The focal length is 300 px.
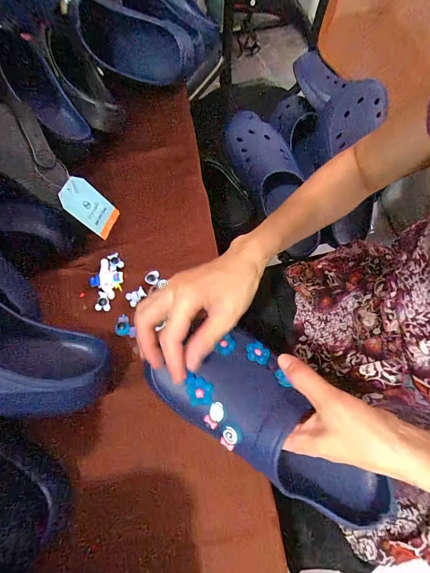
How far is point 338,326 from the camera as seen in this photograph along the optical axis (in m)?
0.428

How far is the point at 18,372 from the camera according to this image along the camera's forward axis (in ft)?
1.088

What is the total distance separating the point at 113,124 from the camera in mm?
492

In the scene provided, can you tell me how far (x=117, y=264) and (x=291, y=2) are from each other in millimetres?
2210

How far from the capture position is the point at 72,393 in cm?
34.8

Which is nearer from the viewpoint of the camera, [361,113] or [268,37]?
[361,113]

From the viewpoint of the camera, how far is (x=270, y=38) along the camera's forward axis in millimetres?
1730

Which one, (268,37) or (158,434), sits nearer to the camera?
(158,434)

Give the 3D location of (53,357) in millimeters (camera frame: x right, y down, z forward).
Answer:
(-188, 83, 347)

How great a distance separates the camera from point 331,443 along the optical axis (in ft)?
0.758

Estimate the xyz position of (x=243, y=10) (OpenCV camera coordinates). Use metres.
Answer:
(0.137, -1.352, 1.460)

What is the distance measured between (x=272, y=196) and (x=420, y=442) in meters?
0.523

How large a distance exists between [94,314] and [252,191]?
0.420m

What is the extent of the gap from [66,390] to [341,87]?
727mm

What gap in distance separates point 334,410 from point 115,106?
524 mm

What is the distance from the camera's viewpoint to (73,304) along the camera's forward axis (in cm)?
41.4

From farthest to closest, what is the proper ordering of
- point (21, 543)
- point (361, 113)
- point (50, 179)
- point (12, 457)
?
point (361, 113) > point (50, 179) > point (12, 457) > point (21, 543)

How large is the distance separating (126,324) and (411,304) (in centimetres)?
32.7

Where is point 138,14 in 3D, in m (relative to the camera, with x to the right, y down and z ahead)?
(-0.127, -0.451, 0.493)

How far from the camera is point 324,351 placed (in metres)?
0.423

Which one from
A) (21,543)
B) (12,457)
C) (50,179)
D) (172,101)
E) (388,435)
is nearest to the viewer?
(388,435)

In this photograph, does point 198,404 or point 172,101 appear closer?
point 198,404

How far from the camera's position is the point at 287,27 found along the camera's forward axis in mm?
1822
